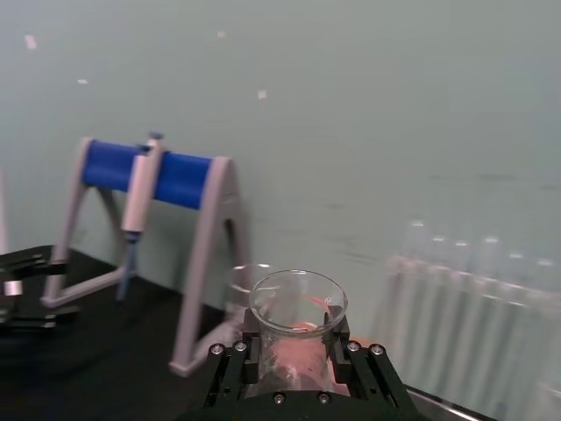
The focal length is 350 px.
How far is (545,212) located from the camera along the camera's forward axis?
34.7 centimetres

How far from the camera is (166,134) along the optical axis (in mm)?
591

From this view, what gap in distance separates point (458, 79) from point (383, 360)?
33.9 cm

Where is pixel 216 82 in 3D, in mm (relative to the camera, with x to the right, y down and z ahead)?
(-93, -194, 520)

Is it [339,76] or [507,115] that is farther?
[339,76]

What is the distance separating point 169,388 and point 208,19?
1.659 feet

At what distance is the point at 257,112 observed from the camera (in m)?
0.495

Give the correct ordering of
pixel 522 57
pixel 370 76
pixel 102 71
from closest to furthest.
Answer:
pixel 522 57
pixel 370 76
pixel 102 71

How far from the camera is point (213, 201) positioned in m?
0.421

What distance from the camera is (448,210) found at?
0.392 meters

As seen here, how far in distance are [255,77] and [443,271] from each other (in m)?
0.352

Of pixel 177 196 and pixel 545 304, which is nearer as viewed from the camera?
pixel 545 304

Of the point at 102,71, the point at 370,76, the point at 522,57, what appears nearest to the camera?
the point at 522,57

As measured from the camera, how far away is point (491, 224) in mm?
372

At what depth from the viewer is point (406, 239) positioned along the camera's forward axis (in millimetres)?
421

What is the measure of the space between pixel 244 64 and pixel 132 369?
0.436 meters

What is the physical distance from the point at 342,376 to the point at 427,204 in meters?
0.310

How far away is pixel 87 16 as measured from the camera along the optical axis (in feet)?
2.082

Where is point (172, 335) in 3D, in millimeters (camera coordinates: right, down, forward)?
(-157, 185, 509)

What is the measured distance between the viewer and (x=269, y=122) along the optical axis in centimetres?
48.8

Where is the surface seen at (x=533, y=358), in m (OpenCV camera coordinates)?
(0.279, 0.162, 0.374)

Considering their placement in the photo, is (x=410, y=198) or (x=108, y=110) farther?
(x=108, y=110)

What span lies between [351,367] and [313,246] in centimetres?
35.1
